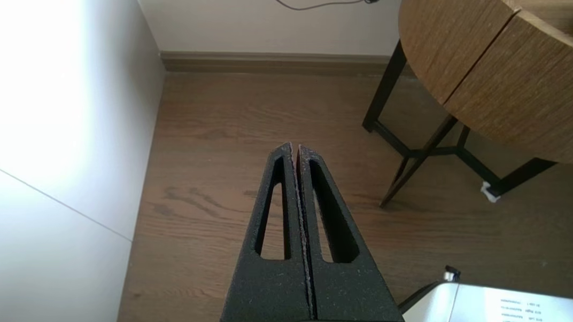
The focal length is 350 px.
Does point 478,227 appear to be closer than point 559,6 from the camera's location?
No

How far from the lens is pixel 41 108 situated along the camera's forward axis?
0.479 m

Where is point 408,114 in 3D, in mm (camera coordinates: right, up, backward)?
(319, 124, -943)

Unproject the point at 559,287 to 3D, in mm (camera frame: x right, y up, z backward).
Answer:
(580, -271, -768)

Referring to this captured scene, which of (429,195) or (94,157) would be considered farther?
(429,195)

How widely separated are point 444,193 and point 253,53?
60.8cm

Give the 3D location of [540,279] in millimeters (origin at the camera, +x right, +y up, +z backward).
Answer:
(546, -255, -774)

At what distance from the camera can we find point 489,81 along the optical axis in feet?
1.272

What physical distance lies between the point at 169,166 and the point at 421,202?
628 millimetres

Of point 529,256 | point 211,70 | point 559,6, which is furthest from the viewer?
point 211,70

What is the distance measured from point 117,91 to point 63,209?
0.285 m

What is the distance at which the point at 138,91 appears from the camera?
32.22 inches

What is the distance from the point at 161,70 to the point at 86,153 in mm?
440

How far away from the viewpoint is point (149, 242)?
0.801 metres

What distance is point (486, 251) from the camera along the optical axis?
0.796 m

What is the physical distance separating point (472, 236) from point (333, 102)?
1.548 feet

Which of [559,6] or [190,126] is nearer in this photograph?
[559,6]

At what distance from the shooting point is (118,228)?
73.0cm

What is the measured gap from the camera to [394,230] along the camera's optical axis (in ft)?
2.669

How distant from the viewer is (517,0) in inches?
13.43

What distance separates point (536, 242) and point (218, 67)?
2.963 ft

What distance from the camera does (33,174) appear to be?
46.8 cm

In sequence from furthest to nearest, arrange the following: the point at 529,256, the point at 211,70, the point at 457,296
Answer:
1. the point at 211,70
2. the point at 529,256
3. the point at 457,296
